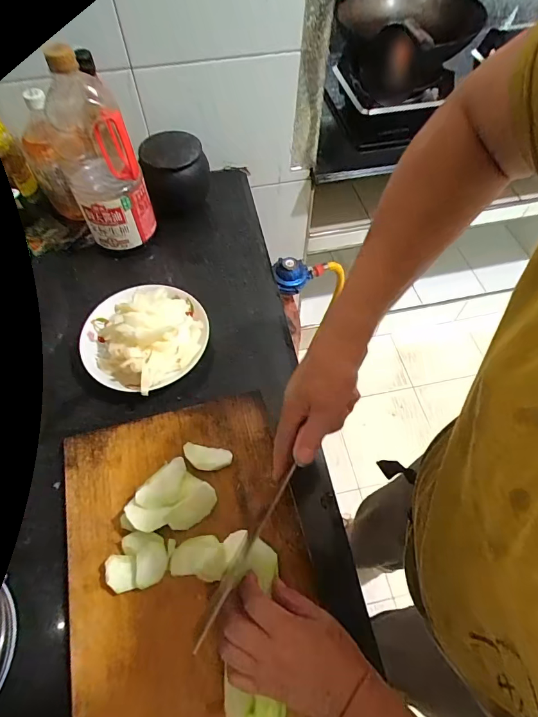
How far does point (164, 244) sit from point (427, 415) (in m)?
1.01

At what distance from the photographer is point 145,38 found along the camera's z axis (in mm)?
954

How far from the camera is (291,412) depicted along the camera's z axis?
0.38 meters

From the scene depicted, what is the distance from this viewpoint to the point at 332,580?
445mm

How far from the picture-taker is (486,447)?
0.23 m

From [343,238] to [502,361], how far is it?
89.0 centimetres

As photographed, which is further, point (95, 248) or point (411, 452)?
point (411, 452)

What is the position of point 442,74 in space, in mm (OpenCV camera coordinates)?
(395, -651, 923)

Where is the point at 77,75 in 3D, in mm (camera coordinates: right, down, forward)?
(-242, -357, 510)

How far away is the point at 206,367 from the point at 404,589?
0.93 meters

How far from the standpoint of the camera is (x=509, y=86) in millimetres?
296

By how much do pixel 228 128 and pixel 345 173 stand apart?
25.9 cm

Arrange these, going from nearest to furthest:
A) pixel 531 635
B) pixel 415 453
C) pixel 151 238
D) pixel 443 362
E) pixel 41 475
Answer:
pixel 531 635 < pixel 41 475 < pixel 151 238 < pixel 415 453 < pixel 443 362

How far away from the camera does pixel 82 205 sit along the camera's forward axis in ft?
2.04

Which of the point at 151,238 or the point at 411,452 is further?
the point at 411,452

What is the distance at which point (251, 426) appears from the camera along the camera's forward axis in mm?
531

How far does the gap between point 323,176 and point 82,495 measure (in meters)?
0.76

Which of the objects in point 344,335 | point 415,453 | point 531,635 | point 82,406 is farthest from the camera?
point 415,453

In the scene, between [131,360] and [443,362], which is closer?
[131,360]

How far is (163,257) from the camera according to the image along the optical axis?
0.74 meters

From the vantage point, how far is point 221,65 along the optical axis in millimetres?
678

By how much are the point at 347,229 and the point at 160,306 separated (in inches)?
25.16

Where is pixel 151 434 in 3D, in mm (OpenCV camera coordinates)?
(-153, 99, 526)
